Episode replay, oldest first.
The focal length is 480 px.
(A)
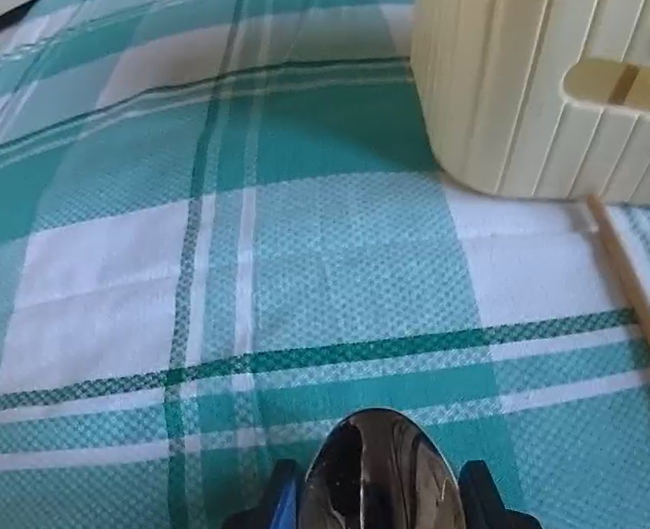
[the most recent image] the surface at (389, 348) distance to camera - 14 centimeters
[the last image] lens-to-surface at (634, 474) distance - 11 centimeters
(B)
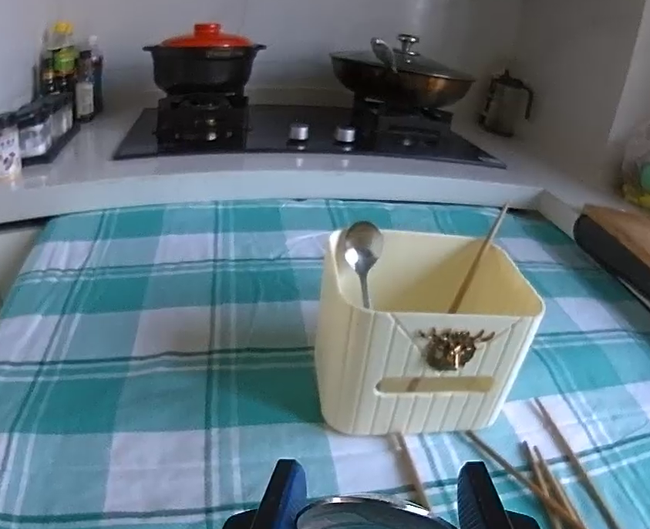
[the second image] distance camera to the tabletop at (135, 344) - 45 centimeters
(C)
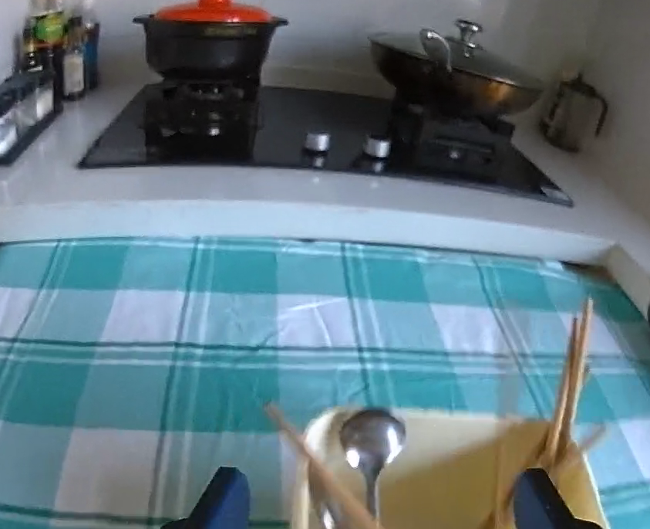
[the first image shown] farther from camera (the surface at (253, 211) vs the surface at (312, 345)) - The surface at (253, 211)
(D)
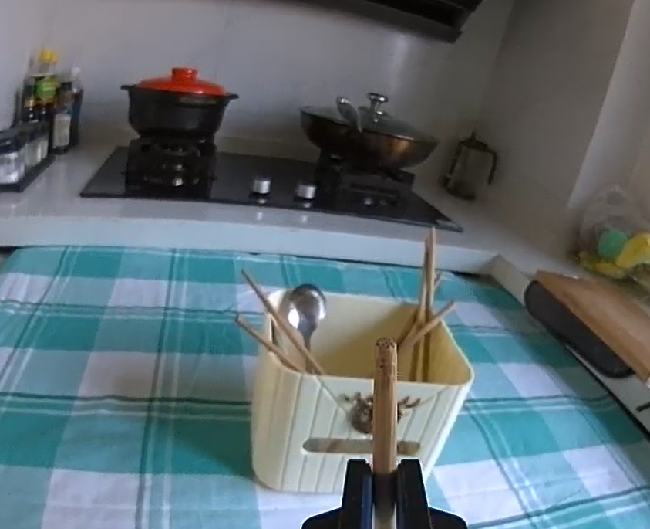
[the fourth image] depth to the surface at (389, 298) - 74 centimeters
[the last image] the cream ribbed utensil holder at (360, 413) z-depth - 33 centimeters
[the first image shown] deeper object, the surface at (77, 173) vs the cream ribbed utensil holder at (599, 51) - The surface at (77, 173)
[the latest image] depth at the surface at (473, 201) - 134 centimeters
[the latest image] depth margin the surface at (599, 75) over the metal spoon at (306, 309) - 50 centimeters
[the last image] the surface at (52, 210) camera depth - 69 centimeters
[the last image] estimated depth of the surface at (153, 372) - 47 centimeters
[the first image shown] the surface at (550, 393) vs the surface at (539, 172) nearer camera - The surface at (550, 393)
